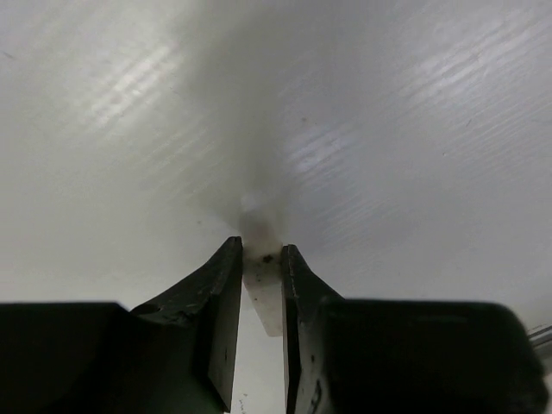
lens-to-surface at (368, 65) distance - 122 mm
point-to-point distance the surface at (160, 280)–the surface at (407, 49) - 148 mm
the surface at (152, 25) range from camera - 109 mm
